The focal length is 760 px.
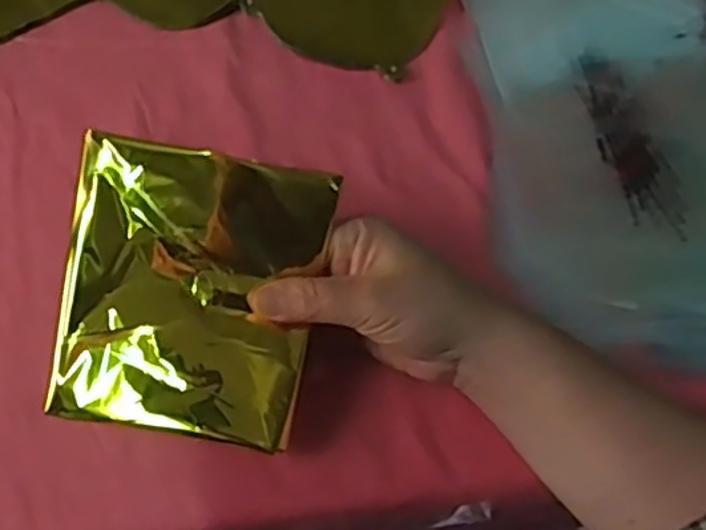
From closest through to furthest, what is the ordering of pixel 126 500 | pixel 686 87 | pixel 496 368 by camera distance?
pixel 126 500 → pixel 496 368 → pixel 686 87

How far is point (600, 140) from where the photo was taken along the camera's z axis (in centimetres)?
49.8

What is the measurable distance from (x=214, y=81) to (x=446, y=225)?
0.572ft

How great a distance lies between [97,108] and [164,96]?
0.145 ft

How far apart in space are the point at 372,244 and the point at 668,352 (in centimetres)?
17.0

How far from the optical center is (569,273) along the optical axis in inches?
17.72

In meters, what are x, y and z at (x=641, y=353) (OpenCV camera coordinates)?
(0.143, 0.048, 0.428)

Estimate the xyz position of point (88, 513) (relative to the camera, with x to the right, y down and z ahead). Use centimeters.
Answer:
(-12.1, 11.4, 32.5)

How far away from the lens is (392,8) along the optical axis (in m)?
0.549

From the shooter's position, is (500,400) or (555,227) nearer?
(500,400)

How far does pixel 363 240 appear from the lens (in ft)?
1.196

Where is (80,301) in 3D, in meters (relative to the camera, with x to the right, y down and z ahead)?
(-0.123, 0.016, 0.328)

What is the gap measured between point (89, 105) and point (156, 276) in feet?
0.599

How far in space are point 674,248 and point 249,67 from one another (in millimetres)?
272

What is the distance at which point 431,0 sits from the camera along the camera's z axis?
55.3 centimetres

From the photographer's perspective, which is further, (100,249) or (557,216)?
(557,216)

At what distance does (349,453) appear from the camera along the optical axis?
14.26 inches

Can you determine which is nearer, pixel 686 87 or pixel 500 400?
pixel 500 400

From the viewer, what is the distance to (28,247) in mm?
401

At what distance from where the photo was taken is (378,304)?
345 mm

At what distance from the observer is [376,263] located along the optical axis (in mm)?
359

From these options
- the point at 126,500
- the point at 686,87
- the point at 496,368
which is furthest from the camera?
the point at 686,87

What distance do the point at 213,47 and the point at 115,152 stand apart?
0.672ft
